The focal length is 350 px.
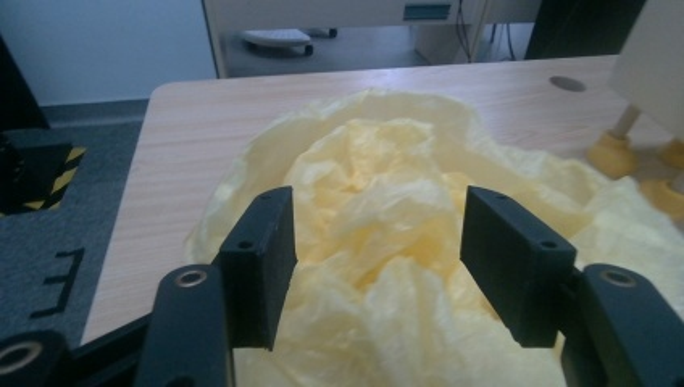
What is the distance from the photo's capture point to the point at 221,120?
0.375 metres

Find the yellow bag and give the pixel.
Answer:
[379,218]

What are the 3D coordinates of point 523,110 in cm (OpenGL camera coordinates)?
(22.4, 10.1, -42.7)

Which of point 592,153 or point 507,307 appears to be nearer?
point 507,307

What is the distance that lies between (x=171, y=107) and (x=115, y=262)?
0.694 feet

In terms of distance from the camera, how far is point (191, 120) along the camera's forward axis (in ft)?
1.219

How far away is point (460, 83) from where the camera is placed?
475mm

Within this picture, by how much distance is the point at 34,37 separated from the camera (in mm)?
1185

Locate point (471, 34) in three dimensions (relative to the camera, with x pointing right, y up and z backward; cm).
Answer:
(59.6, 72.4, -159.0)

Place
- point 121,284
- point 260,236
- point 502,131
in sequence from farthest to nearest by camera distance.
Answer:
point 502,131, point 121,284, point 260,236

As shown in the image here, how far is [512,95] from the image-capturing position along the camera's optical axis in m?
0.456

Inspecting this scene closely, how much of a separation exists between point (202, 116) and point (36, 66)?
1.335 meters

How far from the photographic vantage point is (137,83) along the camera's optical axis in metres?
1.369

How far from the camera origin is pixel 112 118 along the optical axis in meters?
1.422

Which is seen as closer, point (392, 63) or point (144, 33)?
point (144, 33)

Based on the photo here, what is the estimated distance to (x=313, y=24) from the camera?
1.425 metres

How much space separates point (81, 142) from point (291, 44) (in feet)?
3.670

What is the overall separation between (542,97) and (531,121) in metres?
0.075
